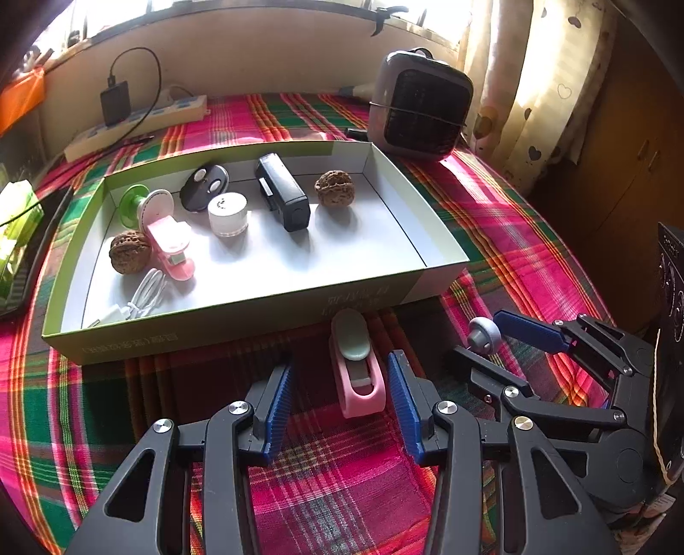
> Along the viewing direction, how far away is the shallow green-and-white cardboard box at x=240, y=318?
about 10.7 centimetres
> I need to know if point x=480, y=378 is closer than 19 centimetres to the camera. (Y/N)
Y
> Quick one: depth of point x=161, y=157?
about 20.9 centimetres
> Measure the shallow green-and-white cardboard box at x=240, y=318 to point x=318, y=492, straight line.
about 8.6 centimetres
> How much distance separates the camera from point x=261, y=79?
about 36.2 centimetres
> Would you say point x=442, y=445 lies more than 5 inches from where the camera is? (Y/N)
N
